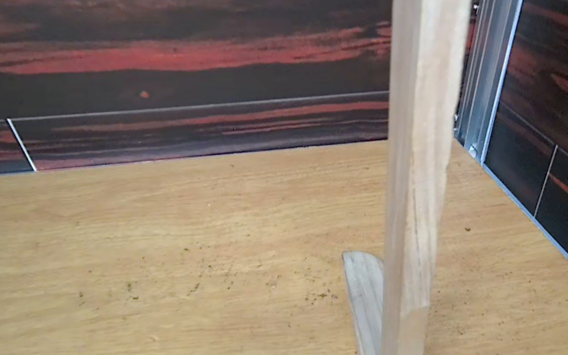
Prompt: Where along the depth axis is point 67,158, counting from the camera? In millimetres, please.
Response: 473

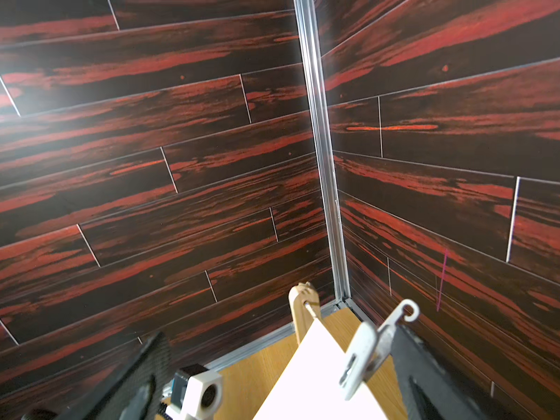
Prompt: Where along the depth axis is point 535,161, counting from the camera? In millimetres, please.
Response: 265

